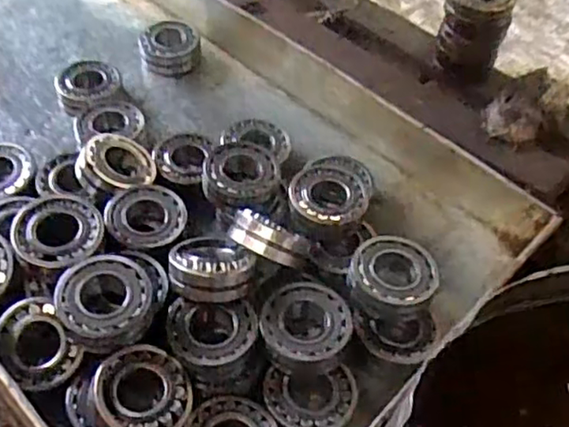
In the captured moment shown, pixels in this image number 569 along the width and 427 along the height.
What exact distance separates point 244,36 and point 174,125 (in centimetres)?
23.2

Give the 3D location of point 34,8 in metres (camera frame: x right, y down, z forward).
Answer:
(-0.518, -0.426, 1.268)

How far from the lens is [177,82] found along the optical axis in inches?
46.34

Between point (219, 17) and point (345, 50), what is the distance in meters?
0.264

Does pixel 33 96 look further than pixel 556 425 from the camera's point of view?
Yes

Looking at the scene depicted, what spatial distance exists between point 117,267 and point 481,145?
689mm

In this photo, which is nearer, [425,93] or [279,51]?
[279,51]

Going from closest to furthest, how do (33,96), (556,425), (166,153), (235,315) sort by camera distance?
(556,425) < (235,315) < (166,153) < (33,96)

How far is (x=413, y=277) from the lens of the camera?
33.77 inches

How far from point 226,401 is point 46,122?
605mm

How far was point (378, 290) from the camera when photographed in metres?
0.843

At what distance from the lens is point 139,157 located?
3.155 ft

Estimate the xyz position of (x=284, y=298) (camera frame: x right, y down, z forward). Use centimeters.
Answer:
(0.0, 10.9, 81.0)

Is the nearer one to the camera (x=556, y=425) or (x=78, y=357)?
(x=556, y=425)

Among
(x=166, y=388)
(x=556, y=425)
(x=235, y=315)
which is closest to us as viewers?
(x=556, y=425)

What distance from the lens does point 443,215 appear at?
1.030m

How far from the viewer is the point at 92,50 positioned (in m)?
1.197

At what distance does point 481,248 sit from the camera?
97.7 centimetres

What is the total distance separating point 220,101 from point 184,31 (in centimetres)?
16.9

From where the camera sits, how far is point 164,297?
31.39 inches

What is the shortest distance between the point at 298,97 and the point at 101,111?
355mm

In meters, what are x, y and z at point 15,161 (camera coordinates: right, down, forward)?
(-0.418, -0.081, 0.947)

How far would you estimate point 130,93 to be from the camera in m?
1.132
